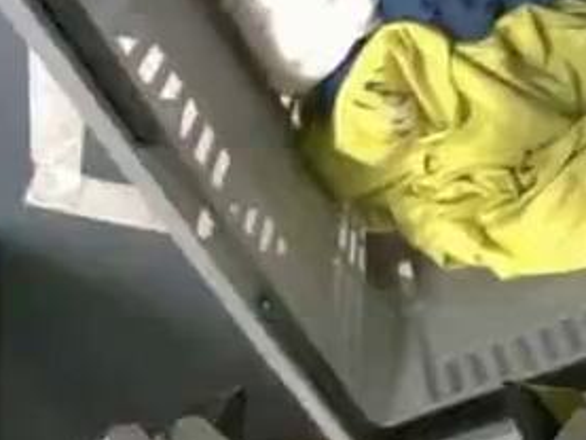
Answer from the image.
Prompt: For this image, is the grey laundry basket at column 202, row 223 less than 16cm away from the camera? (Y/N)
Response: N

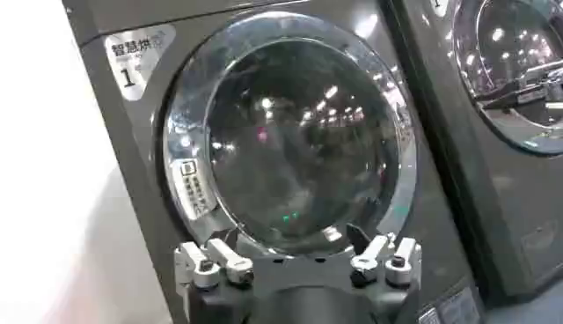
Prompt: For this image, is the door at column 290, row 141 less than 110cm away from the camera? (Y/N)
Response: Y

